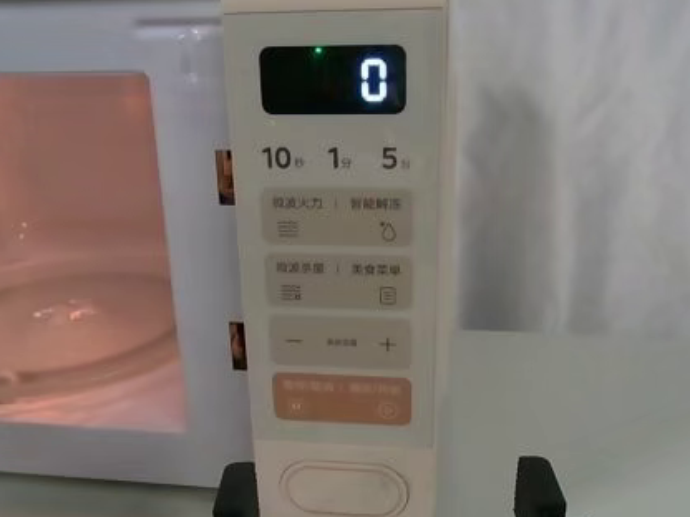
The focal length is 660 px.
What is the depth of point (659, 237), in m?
0.603
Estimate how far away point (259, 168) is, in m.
0.251
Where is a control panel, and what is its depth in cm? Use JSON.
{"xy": [335, 260], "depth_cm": 26.0}
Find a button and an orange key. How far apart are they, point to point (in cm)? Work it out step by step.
Button: pixel (342, 488), depth ~ 29.5 cm
Orange key: pixel (342, 398), depth ~ 28.0 cm
Difference in the image plane ~ 4.4 cm
Depth difference = 29.5 - 28.0 = 1.5 cm
Distance = sqrt(difference in the image plane**2 + depth difference**2) = sqrt(4.4**2 + 1.5**2) = 4.6 cm
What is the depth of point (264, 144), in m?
0.248
